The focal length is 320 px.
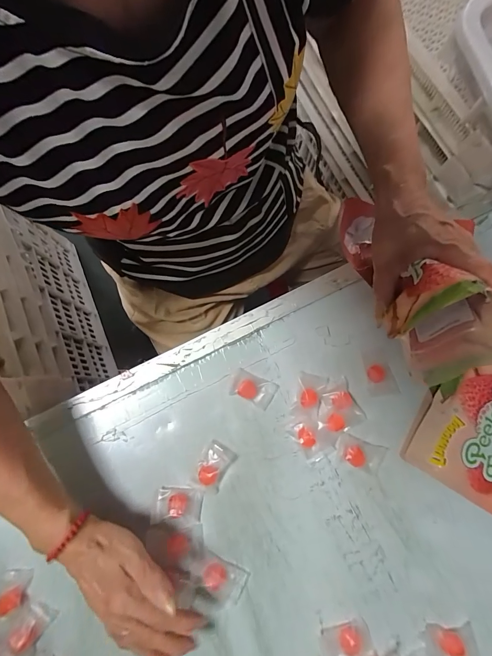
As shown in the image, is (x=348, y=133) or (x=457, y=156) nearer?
(x=457, y=156)

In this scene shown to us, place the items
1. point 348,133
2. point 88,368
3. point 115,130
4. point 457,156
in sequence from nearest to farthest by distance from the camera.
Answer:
point 115,130 → point 457,156 → point 348,133 → point 88,368

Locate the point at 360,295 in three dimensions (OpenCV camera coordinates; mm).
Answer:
(143, -40, 396)

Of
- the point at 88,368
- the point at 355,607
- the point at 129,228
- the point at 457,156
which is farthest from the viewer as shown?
the point at 88,368

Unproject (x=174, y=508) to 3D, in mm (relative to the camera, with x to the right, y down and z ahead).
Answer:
(-75, 188, 331)

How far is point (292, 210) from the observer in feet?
1.481

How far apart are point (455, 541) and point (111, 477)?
0.375 metres

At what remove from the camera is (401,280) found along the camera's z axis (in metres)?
0.283

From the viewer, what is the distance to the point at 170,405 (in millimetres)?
367

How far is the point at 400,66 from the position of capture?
294 millimetres

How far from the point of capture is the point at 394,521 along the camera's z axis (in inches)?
13.59

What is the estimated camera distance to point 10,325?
49.6 cm

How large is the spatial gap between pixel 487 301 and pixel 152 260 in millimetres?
358

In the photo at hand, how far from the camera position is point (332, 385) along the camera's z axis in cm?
37.3

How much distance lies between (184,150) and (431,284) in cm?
21.1

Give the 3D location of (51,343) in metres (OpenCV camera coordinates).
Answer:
(-0.364, 0.029, 0.593)

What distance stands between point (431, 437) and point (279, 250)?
0.320m

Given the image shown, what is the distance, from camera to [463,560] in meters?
0.333

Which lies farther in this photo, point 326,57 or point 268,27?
point 326,57

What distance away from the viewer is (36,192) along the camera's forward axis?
0.731 ft

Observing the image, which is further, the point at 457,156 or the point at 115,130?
the point at 457,156

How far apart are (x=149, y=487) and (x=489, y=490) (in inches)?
14.40

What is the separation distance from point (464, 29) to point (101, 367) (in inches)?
40.50
